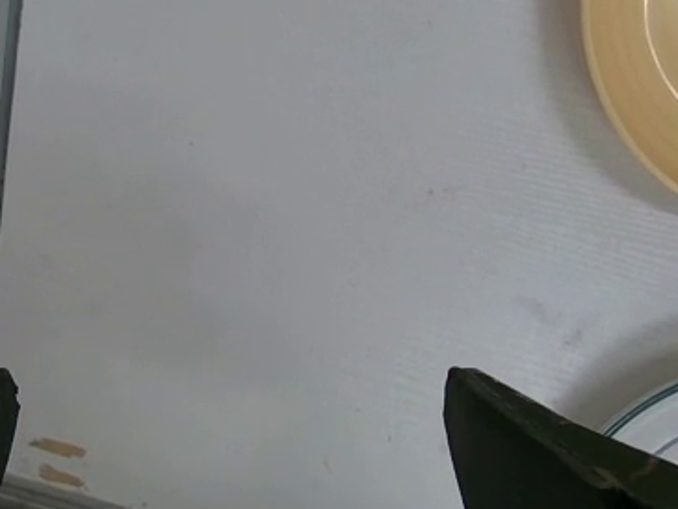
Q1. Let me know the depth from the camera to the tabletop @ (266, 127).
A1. Close to 0.330 metres.

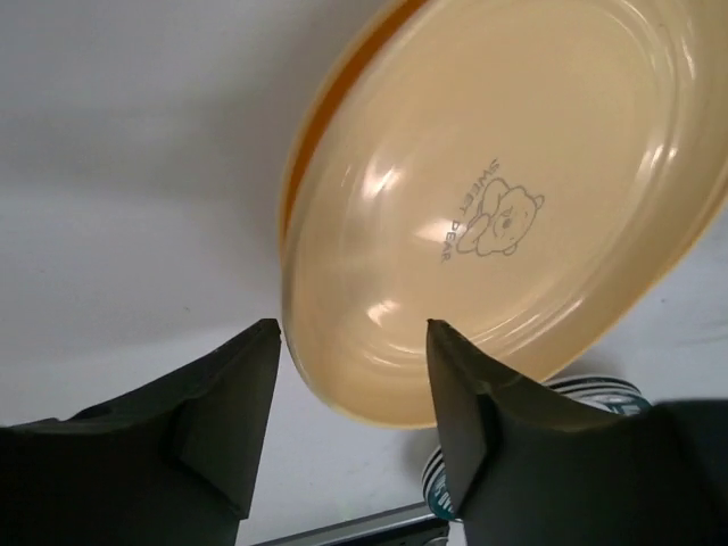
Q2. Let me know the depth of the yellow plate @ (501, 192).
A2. Close to 0.179 metres.

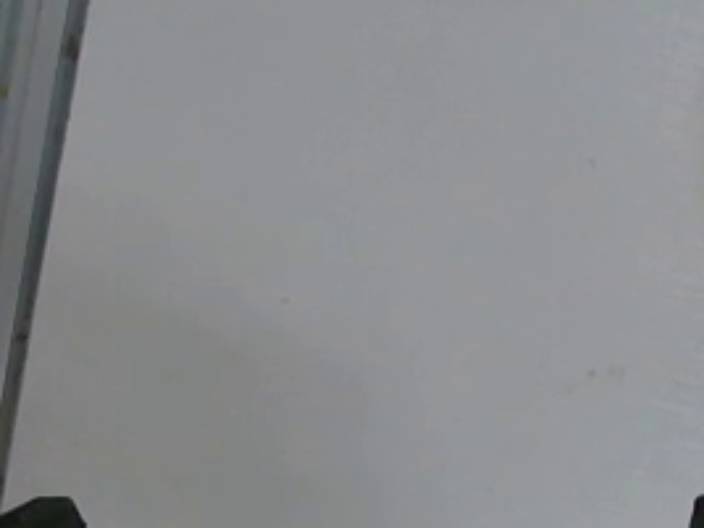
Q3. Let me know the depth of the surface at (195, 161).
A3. Close to 0.368 metres.

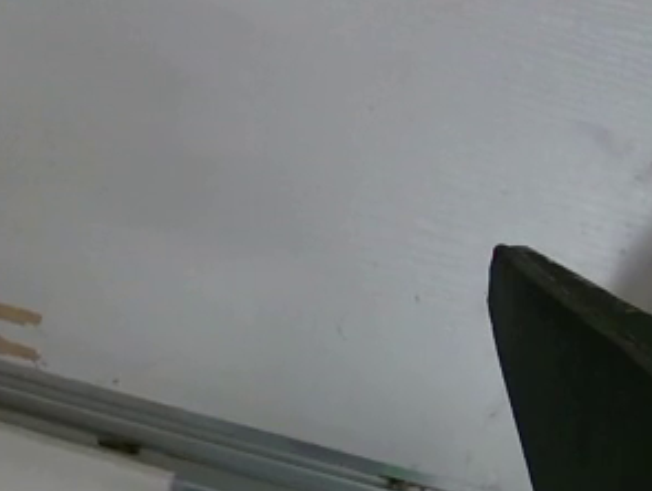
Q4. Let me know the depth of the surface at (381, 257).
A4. Close to 0.353 metres.

